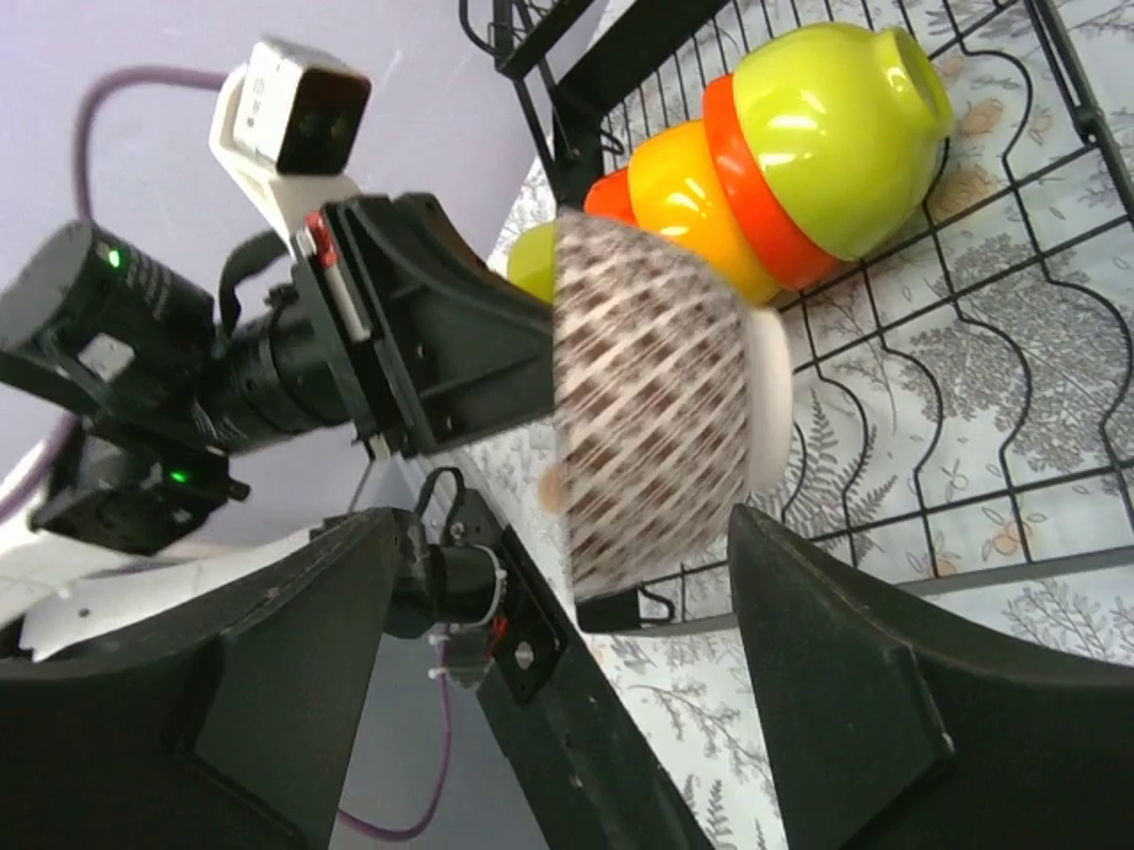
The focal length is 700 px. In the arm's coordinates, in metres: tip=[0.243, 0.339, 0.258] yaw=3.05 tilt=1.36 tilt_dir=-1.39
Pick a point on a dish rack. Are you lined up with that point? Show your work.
Dish rack: pixel (963, 452)
Where the gripper would land if lowered vertically: (631, 535)
Gap right in the picture ~ -0.007 m (as if seen from straight overhead; perspective puts the point's pixel right of the landing spot)
Gap up in the picture ~ 0.070 m
Picture right, in the arm's axes = (cos(yaw), sin(yaw)) = (cos(3.05), sin(3.05)) = (-0.996, 0.091)
Picture up, in the arm's axes = (-sin(yaw), cos(yaw)) = (-0.091, -0.996)
Move = gap right * picture right + gap up * picture up = -0.007 * (-0.996, 0.091) + 0.070 * (-0.091, -0.996) = (0.001, -0.070) m
Target = tip + move = (0.243, 0.339) + (0.001, -0.070) = (0.244, 0.269) m
Distance to move = sqrt(0.001**2 + (-0.070)**2) = 0.070 m
Lined up (within 0.02 m)? 0.070 >= 0.02, so no
